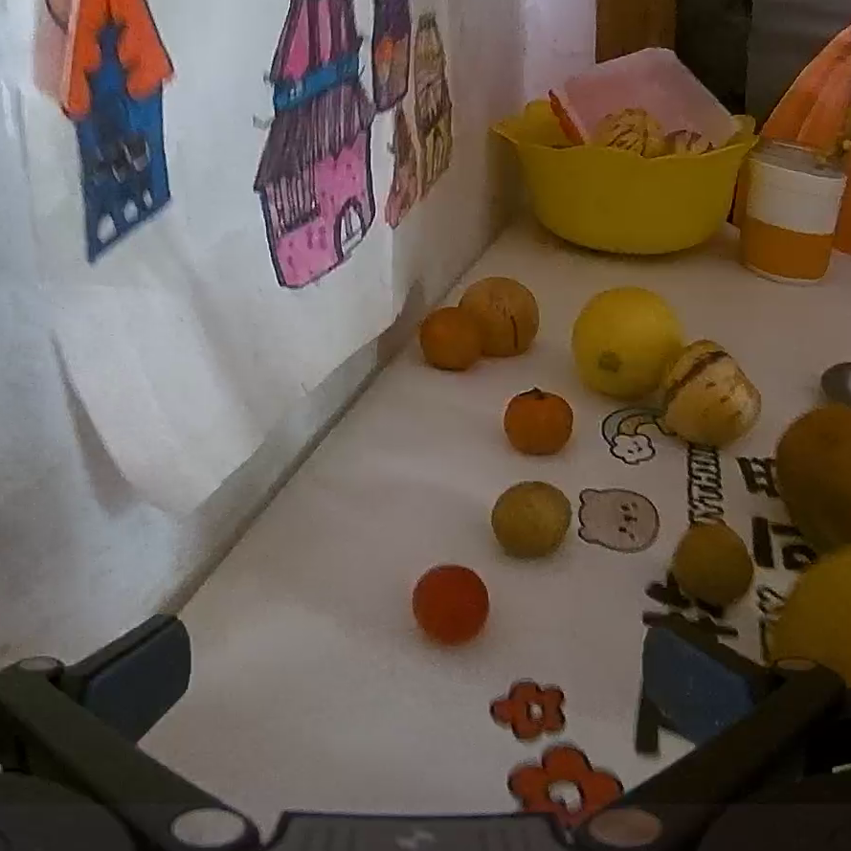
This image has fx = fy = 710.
<question>Is it wrong to say that the orange-and-white cup sits right of the small red fruit at (x=449, y=603) from the camera's point of view?
a. yes
b. no</question>
<answer>b</answer>
<question>After a quarter turn to the right, which edge would the cream striped fruit at (x=708, y=393) be closer to, the bottom or top?
a. top
b. bottom</question>
<answer>b</answer>
<question>If you slide a card upward over the picture from the bottom, which of the brownish-green round fruit at (x=529, y=518) or the yellow citrus disappears later?
a. the brownish-green round fruit
b. the yellow citrus</question>
<answer>b</answer>
<question>Is the yellow citrus less or more of a hazard to an arm working on the right side of the view than to one on the left?
a. less
b. more</question>
<answer>b</answer>
<question>If a pan meant to centre the yellow citrus went the wrong way, which edge of the view would the yellow citrus drift toward, right or left?
a. left
b. right</question>
<answer>b</answer>
<question>If a point cloud filter discards everything beyond a cutoff distance, which of the brownish-green round fruit at (x=529, y=518) or the orange-and-white cup could survive while the other is cut?
a. the brownish-green round fruit
b. the orange-and-white cup</question>
<answer>a</answer>
